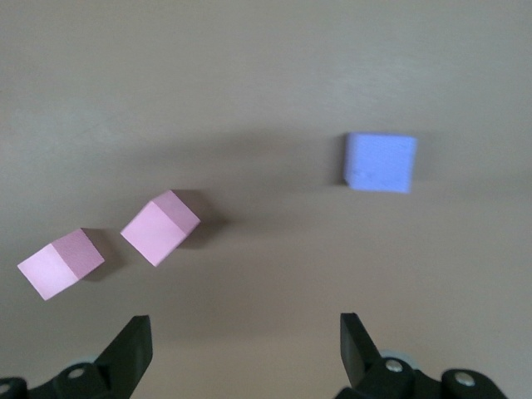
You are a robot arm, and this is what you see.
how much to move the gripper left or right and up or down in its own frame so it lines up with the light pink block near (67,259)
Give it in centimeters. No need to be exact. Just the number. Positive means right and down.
-25, 5

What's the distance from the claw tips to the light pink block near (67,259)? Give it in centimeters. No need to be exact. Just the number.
35

